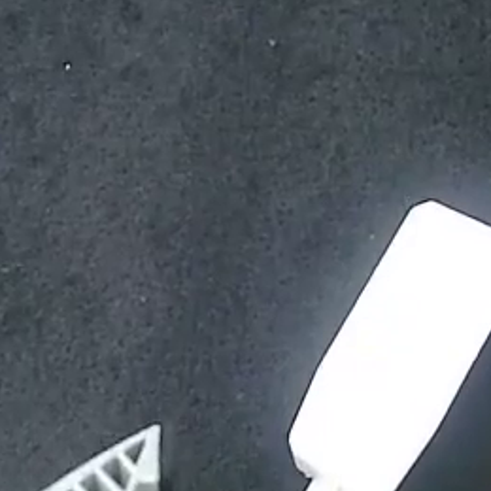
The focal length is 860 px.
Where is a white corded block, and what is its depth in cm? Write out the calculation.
Location: (393, 369)
Opposite edges: (335, 338), (450, 403)
Size in pixels = √((450 - 335)² + (403 - 338)²) = 132 px
Actual size ≈ 2.0 cm
Depth = focal length × actual size / size in pixels = 860 × 2.0 / 132 = 13.0 cm
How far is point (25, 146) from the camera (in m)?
0.185
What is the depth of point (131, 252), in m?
0.176
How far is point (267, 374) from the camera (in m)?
0.167
